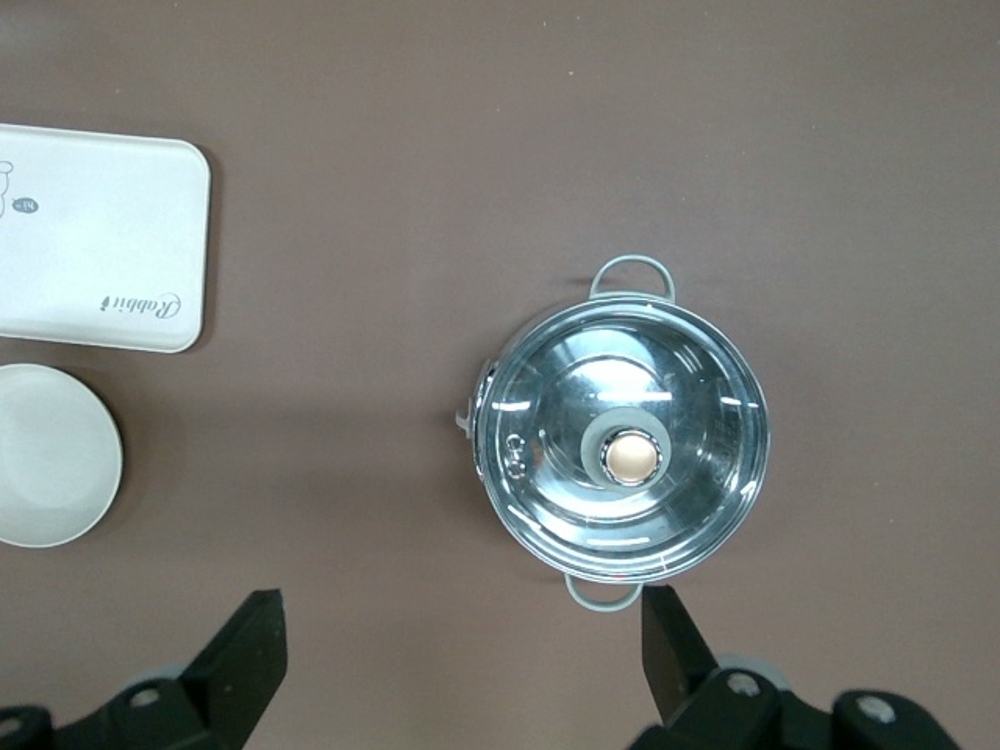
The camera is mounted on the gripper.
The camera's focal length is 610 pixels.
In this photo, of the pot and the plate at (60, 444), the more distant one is the plate.
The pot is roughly 0.242 metres across.
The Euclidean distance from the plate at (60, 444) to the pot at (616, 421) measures 0.601 metres.
